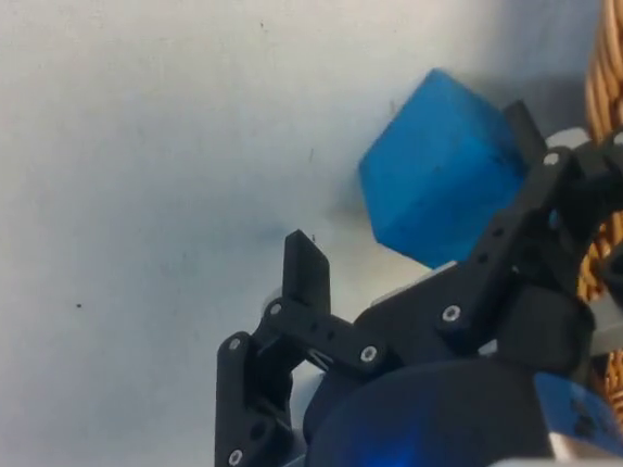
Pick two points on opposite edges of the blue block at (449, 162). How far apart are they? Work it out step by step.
Actual span ~ 6.8 cm
Endpoints: (384, 245), (493, 106)
Span in the image = sqrt((493 - 384)**2 + (245 - 106)**2) = 177 px
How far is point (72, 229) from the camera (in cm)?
28.2
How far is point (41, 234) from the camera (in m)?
0.282
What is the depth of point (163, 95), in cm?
24.6
